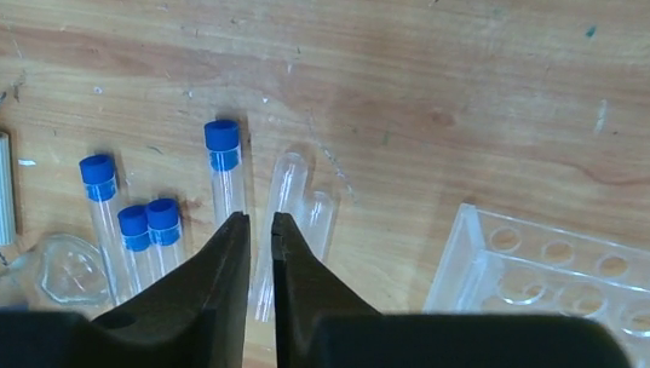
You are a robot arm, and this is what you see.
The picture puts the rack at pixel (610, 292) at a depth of 8.0 in.
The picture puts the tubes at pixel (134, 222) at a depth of 8.4 in.
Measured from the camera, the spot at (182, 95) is 7.7 in away.
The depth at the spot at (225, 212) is 8.4 in.
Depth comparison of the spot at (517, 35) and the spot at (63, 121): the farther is the spot at (63, 121).
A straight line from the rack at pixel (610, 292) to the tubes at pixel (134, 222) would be 7.3 in long.
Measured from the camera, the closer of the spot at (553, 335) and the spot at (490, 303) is the spot at (553, 335).
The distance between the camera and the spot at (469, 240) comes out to 7.9 in.
